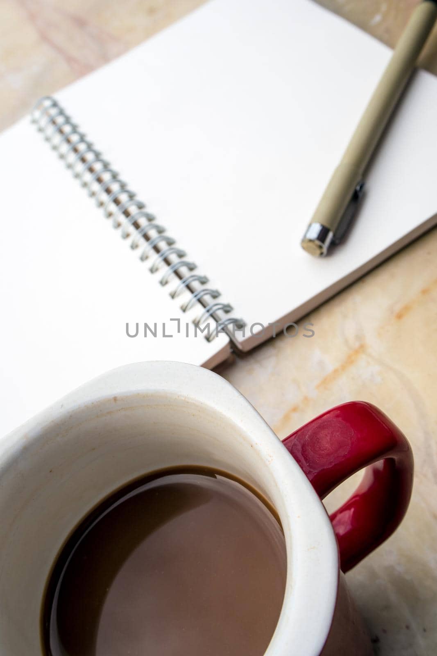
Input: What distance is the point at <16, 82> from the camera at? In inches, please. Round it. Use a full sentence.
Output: The camera is separated from the point at <16, 82> by 19 inches.
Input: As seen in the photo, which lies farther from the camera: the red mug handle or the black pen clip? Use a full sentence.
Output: From the camera's viewpoint, the farther of the red mug handle and the black pen clip is the black pen clip.
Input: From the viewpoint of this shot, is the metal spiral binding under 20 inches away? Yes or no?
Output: Yes
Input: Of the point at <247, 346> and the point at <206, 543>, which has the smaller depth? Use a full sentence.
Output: Looking at the point at <247, 346> and the point at <206, 543>, what sits nearer the lens is the point at <206, 543>.
